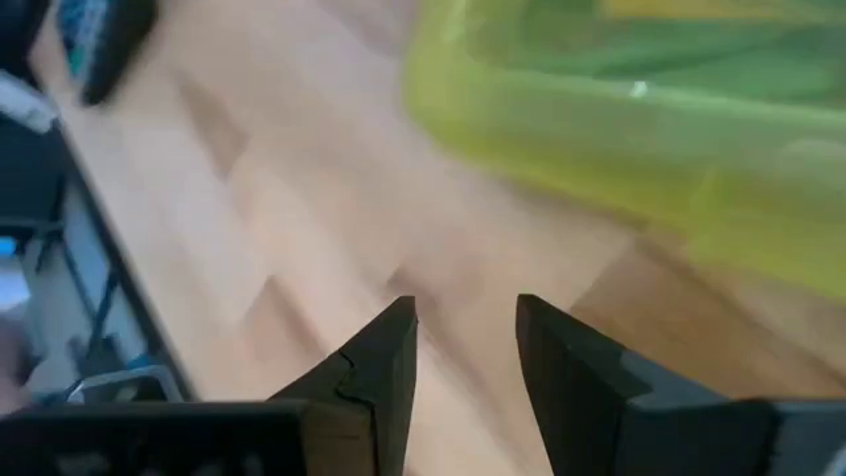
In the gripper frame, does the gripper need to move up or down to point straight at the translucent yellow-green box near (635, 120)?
up
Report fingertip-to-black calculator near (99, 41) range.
35.2 centimetres
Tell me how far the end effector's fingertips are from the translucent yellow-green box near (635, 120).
8.7 centimetres
